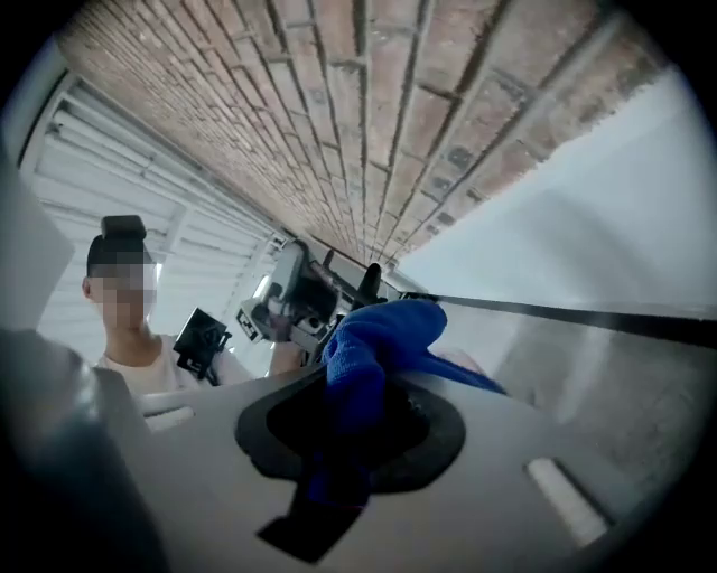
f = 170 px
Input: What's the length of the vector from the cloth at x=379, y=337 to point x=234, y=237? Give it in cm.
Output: about 326.1 cm
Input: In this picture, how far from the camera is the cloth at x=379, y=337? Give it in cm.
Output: about 10.1 cm
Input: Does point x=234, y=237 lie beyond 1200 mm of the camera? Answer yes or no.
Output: yes
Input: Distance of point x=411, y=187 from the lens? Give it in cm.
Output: about 30.2 cm
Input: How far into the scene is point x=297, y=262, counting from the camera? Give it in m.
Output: about 0.198 m
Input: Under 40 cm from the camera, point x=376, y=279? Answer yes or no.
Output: no
